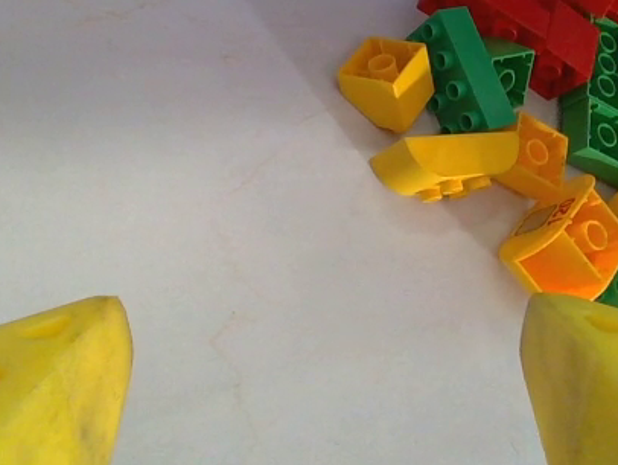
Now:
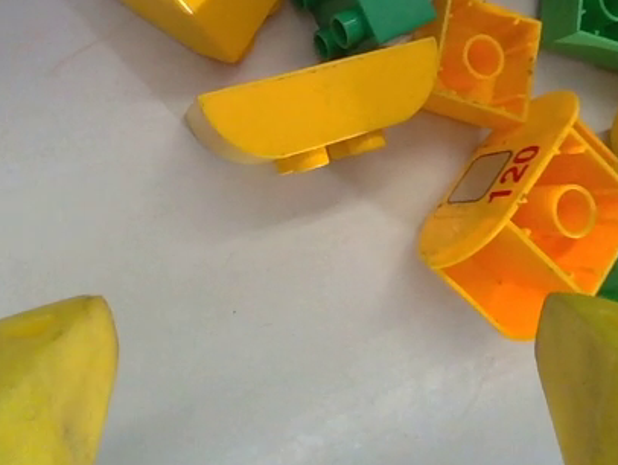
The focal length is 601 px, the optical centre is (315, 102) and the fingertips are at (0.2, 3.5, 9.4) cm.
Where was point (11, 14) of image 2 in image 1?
[282, 87]
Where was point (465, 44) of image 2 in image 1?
[527, 143]
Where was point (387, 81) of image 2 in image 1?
[495, 148]
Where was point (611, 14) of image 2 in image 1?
[604, 142]
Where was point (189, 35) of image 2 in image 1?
[382, 113]
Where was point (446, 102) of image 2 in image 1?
[518, 175]
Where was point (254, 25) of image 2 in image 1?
[416, 113]
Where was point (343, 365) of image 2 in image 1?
[454, 326]
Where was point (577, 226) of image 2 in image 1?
[598, 243]
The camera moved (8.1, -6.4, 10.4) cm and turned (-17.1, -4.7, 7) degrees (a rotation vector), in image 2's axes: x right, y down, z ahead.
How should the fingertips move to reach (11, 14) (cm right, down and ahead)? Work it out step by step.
In image 1: (282, 87)
Lens distortion: small
Without the rotation = (282, 87) rotated by (17.1, 4.7, -7) degrees = (318, -98)
Disparity in x = 318 − 11 = 307 px
Pixels from centre = 318 − 315 = 3 px
Depth = (focal length × move right − pixels from centre × move ahead) / disparity = (601 × 8.1 − 3 × 10.4) / 307 = (4868.1 − 31.2) / 307 = 4836.9 / 307 = 15.8 cm
Right of the camera = (x − centre x) × depth / focal length = (11 − 315) × 15.8 / 601 = -8.0 cm
Down from the camera = (y − centre y) × depth / focal length = (14 − 102) × 15.8 / 601 = -2.3 cm
Offset = (right, down, depth) − fingertips = (-8.0, -2.3, 15.8) − (0.2, 3.5, 9.4) = (-8.2, -5.8, 6.4) cm
Between the fingers? no
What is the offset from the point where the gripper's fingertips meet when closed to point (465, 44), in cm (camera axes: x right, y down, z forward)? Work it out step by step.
In image 1: (527, 143)
Lens distortion: small
Without the rotation = (527, 143) rotated by (17.1, 4.7, -7) degrees = (585, -72)
Disparity in x = 585 − 465 = 120 px
Pixels from centre = 585 − 315 = 270 px
Depth = (focal length × move right − pixels from centre × move ahead) / disparity = (601 × 8.1 − 270 × 10.4) / 120 = (4868.1 − 2808) / 120 = 2060.1 / 120 = 17.2 cm
Right of the camera = (x − centre x) × depth / focal length = (465 − 315) × 17.2 / 601 = 4.3 cm
Down from the camera = (y − centre y) × depth / focal length = (44 − 102) × 17.2 / 601 = -1.7 cm
Offset = (right, down, depth) − fingertips = (4.3, -1.7, 17.2) − (0.2, 3.5, 9.4) = (4.1, -5.2, 7.8) cm
Between the fingers? no
